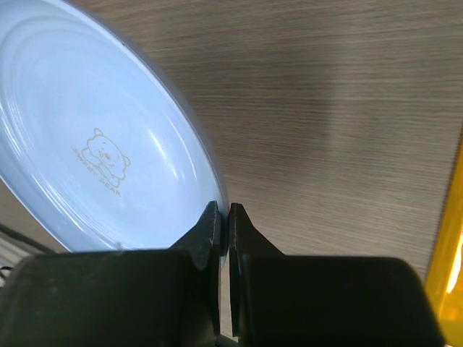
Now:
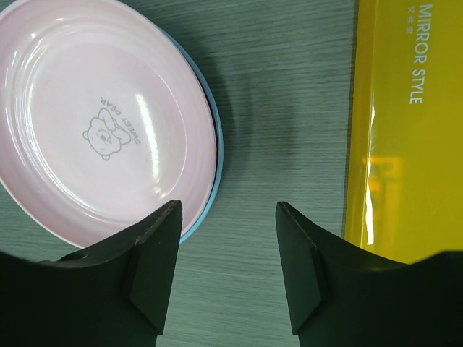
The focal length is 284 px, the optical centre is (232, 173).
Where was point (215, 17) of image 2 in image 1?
[340, 50]
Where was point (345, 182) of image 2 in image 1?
[441, 211]
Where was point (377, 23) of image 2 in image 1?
out of view
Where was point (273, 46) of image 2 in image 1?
[391, 80]
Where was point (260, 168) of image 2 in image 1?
[357, 185]
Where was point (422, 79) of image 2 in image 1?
out of view
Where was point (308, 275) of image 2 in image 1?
on the gripper
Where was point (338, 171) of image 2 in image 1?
[436, 200]
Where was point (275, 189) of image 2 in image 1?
[368, 205]
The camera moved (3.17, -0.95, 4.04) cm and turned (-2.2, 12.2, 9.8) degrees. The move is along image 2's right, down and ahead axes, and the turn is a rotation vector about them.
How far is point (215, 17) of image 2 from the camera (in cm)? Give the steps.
In image 1: (340, 50)
Lens distortion: small
Corrected for the turn = (340, 50) rotated by (2.2, -12.2, -9.8) degrees = (254, 32)
Parallax in x = 254 - 215 = 39 px
Pixels from centre = 254 - 232 = 22 px
Depth = (focal length · move right - pixels from centre · move ahead) / parallax = (284 · 3.17 - 22 · 4.04) / 39 = (900.28 - 88.88) / 39 = 811.4 / 39 = 20.8 cm
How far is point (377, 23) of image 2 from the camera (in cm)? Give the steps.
In image 1: out of view, so can't triangulate
Depth by eye ≈ 15.8 cm
